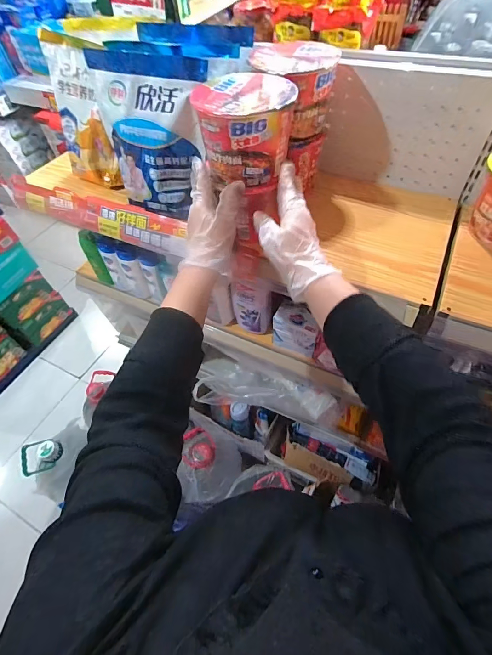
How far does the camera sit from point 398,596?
23.4 centimetres

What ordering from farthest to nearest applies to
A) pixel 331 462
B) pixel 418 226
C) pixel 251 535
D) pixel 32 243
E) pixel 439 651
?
1. pixel 32 243
2. pixel 331 462
3. pixel 418 226
4. pixel 251 535
5. pixel 439 651

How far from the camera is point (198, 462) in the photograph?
1.13 m

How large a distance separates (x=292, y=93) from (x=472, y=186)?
393 millimetres

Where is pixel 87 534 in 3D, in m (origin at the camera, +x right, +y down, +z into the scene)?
(-0.124, 0.161, 0.267)

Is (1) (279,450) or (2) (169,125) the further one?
(1) (279,450)

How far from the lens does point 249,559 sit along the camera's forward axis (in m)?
0.30

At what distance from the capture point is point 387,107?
0.60 metres

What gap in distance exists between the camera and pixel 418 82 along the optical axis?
555 millimetres

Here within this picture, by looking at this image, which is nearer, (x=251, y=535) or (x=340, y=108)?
(x=251, y=535)

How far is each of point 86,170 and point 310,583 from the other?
803 mm

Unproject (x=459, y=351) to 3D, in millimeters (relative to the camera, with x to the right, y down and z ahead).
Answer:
(400, 44, 644)

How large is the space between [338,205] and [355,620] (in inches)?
24.15

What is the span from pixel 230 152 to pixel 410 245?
0.34m

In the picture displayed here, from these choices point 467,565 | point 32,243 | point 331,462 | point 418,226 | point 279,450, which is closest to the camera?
point 467,565

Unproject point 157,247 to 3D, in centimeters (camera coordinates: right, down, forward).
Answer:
(-16.9, -15.3, 65.5)

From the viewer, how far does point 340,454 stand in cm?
110.8

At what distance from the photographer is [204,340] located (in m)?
0.97

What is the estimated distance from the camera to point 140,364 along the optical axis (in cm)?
44.3

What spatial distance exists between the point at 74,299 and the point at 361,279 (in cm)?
197.0

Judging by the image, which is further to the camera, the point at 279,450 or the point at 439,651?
the point at 279,450

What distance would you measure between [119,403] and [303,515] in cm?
24.4

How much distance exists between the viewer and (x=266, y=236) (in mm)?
453
